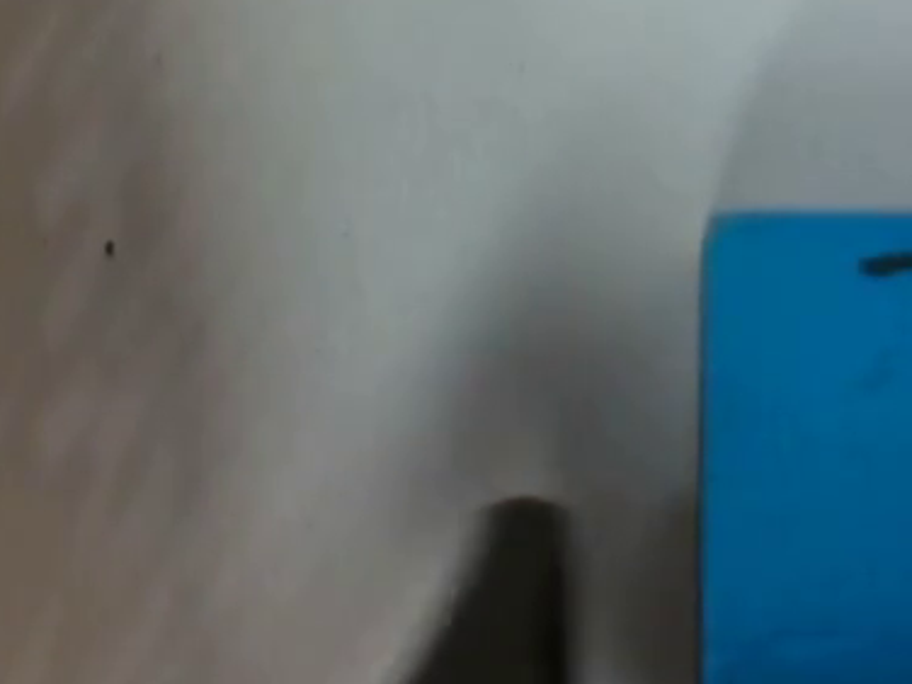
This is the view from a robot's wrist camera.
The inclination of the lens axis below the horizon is 81 deg.
